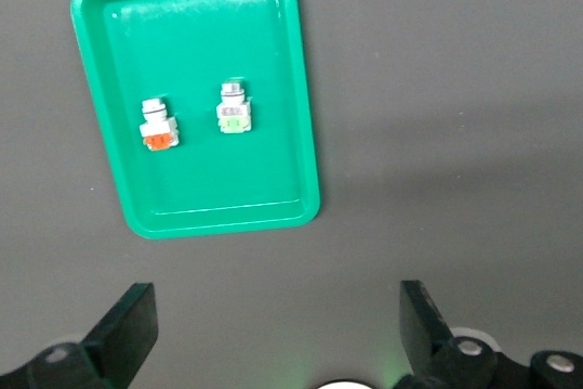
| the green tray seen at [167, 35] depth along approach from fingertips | 36.9 cm |
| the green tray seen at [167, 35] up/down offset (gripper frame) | 17.3 cm up |
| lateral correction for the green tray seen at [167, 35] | left |
